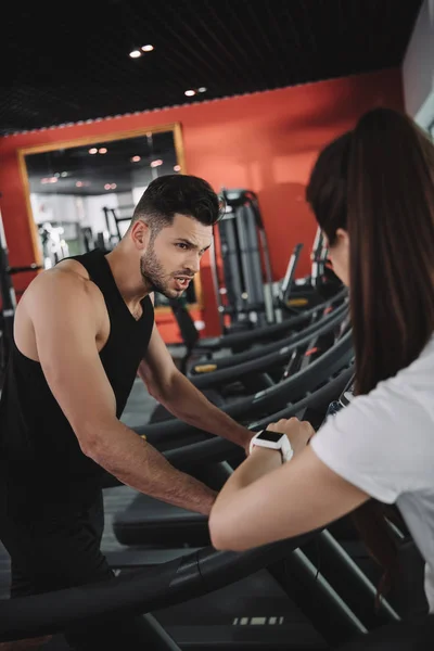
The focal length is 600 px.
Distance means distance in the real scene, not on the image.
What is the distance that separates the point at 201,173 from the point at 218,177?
249 millimetres

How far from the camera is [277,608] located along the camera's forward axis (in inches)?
86.4

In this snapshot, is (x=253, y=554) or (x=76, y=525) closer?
(x=253, y=554)

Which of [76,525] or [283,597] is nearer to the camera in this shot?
[76,525]

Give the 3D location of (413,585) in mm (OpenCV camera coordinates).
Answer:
(694, 916, 2117)

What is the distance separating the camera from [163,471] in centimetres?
128

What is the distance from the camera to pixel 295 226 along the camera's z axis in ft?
26.4

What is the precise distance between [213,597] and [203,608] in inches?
3.1

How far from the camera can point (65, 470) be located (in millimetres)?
1575

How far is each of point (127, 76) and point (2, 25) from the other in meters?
1.97

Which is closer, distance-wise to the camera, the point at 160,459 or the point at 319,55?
the point at 160,459

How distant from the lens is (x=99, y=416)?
1299 mm

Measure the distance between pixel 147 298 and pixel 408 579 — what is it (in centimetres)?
139

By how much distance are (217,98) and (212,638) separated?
7.28 m

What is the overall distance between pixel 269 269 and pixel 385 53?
2776mm

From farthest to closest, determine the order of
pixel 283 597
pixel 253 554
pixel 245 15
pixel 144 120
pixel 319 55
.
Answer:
pixel 144 120 → pixel 319 55 → pixel 245 15 → pixel 283 597 → pixel 253 554

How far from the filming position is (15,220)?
8.87 metres

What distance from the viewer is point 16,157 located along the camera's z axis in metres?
8.77

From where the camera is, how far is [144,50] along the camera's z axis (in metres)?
5.66

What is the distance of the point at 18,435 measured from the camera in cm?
154

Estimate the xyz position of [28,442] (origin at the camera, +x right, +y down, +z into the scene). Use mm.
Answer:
(-478, 296, 1524)

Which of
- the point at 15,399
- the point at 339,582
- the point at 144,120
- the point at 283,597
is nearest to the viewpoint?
the point at 15,399

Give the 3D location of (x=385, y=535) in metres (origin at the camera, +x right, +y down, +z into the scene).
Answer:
(0.28, 0.35, 1.00)
